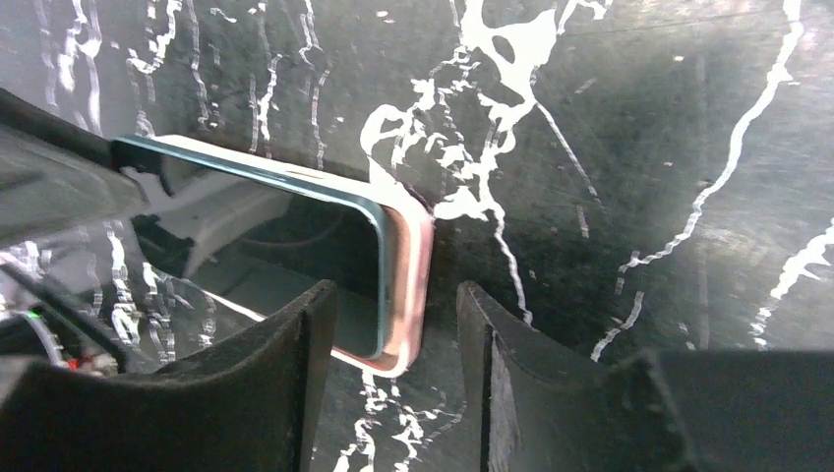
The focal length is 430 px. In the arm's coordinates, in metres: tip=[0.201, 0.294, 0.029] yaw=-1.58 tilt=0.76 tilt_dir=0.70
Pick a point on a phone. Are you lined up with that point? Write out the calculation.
Phone: at (256, 225)
Going straight down, the gripper lands at: (401, 286)
Error right in the picture ≈ -0.065 m
Error up in the picture ≈ 0.015 m
Picture right, in the arm's axes = (cos(yaw), sin(yaw)) = (cos(-1.58), sin(-1.58)) = (-0.009, -1.000)
Picture up, in the arm's axes = (-sin(yaw), cos(yaw)) = (1.000, -0.009)
Move = error right × picture right + error up × picture up = -0.065 × (-0.009, -1.000) + 0.015 × (1.000, -0.009) = (0.016, 0.065) m
Goal = tip + move = (0.201, 0.294) + (0.016, 0.065) = (0.217, 0.359) m
Length of the move = √(0.016² + 0.065²) = 0.067 m
Lined up (within 0.02 m)? 0.067 ≥ 0.02, so no
